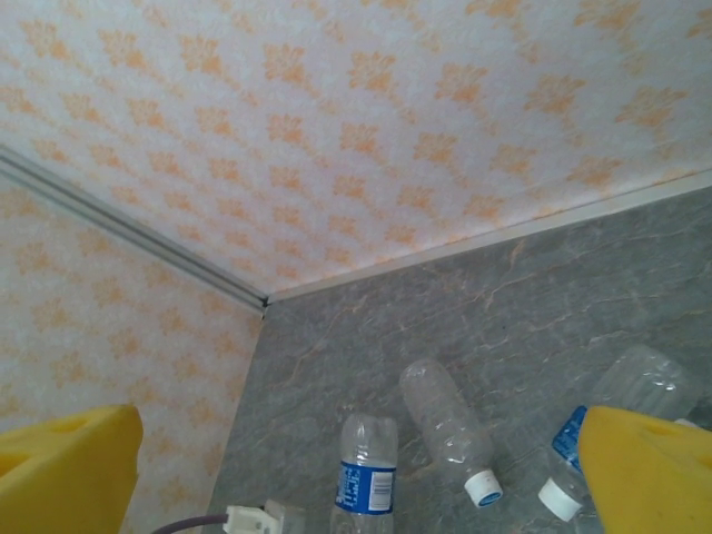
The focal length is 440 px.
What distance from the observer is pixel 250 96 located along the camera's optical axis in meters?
0.511

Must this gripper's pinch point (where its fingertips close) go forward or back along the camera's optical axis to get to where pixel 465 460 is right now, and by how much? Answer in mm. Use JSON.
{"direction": "forward", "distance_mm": 339}

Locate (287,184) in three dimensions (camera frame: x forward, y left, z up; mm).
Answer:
(641, 107, 117)

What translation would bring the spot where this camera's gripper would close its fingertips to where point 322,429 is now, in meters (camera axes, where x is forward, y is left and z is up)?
(0.555, 0.058, -0.214)

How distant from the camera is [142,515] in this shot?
72.4 centimetres

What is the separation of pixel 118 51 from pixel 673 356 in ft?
2.166

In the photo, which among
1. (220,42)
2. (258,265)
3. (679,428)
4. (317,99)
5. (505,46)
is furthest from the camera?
(258,265)

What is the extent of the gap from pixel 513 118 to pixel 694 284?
24.4 cm

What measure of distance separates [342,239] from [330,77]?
12.29 inches

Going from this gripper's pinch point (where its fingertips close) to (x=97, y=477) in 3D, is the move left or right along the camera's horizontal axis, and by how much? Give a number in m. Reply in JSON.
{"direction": "left", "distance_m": 0.048}

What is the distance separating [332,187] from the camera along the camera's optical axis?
627 millimetres

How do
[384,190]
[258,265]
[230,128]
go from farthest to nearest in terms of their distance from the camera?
[258,265] > [384,190] > [230,128]

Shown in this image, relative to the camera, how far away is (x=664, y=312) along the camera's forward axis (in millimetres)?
423

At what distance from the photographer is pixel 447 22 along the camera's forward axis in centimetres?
39.8

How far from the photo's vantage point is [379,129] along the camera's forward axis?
1.706ft

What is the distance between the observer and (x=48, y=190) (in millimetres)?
713

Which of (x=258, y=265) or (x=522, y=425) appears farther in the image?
(x=258, y=265)

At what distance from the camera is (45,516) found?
0.216 feet

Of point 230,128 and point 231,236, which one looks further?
point 231,236

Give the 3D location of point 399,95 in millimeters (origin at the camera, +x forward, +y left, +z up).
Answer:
(475, -43, 184)

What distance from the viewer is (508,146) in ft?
1.661

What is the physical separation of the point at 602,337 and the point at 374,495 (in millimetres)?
281

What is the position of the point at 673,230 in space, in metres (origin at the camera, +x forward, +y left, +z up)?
(0.454, -0.330, 0.034)

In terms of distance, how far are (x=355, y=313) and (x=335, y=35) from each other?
0.430 m

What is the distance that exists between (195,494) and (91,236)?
0.505 metres

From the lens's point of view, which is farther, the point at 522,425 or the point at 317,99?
the point at 317,99

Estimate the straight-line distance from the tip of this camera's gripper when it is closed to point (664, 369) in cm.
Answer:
36.0
